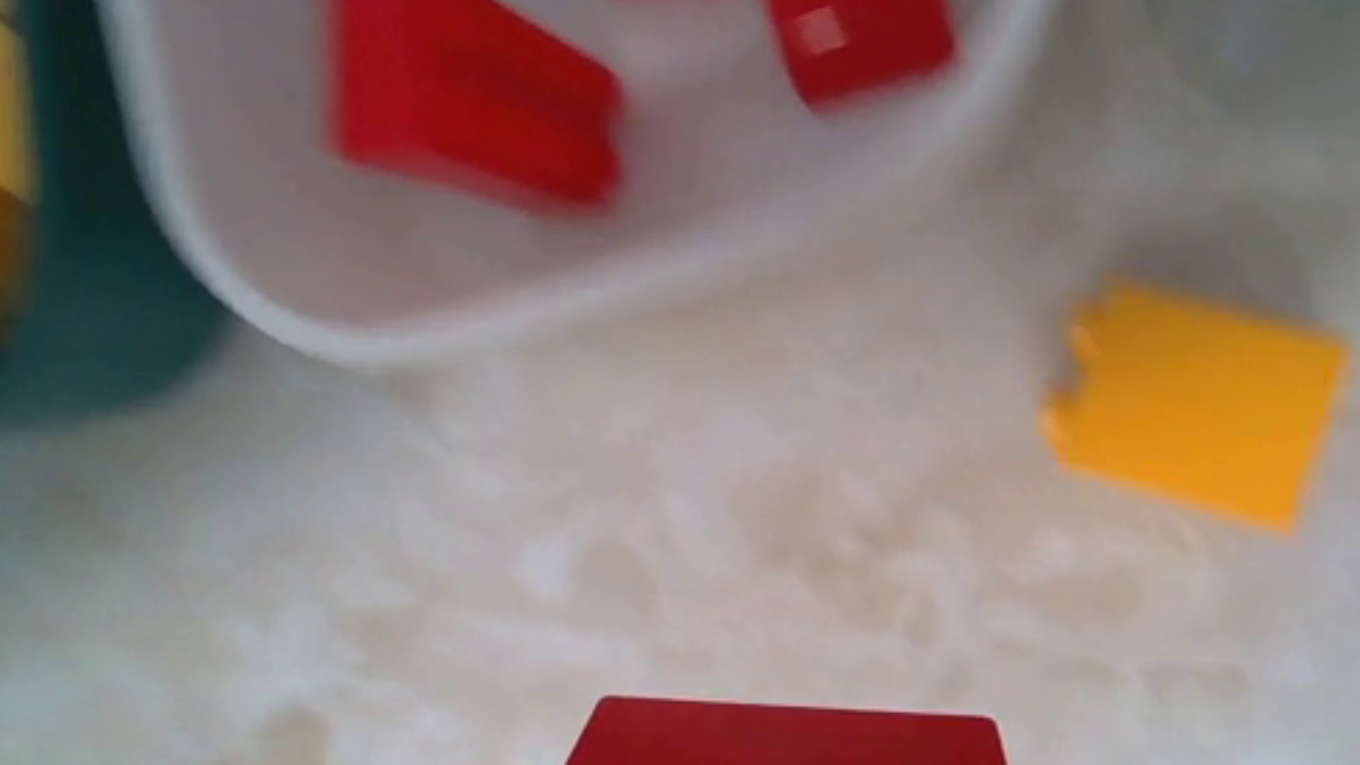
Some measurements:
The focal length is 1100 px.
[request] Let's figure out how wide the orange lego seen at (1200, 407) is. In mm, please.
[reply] Around 42 millimeters, I'd say.
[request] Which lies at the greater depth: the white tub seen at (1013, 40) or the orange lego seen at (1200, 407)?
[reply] I'd go with the orange lego.
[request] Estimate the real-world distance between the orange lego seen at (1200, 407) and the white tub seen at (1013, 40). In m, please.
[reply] ~0.065 meters
